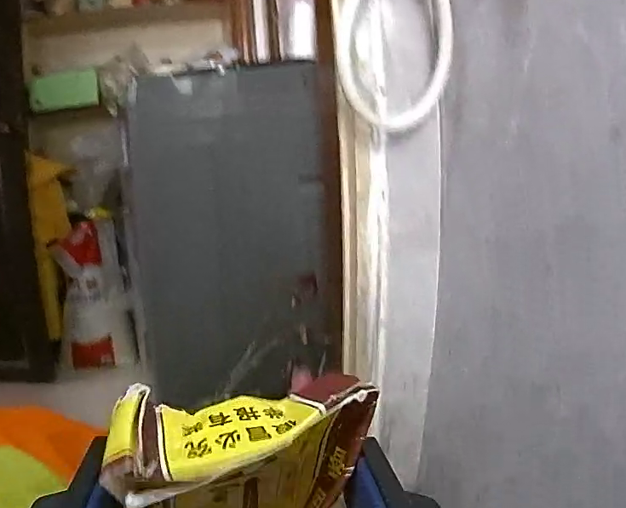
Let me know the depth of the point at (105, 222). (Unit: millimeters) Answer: 1595 millimetres
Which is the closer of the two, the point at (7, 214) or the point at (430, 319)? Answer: the point at (430, 319)
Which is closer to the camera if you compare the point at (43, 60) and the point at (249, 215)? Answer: the point at (249, 215)
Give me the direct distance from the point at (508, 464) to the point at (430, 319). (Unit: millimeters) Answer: 285 millimetres
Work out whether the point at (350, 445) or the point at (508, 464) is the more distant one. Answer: the point at (508, 464)
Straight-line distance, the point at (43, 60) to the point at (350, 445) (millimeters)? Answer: 2070 millimetres
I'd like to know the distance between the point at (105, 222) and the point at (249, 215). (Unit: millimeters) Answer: 702 millimetres
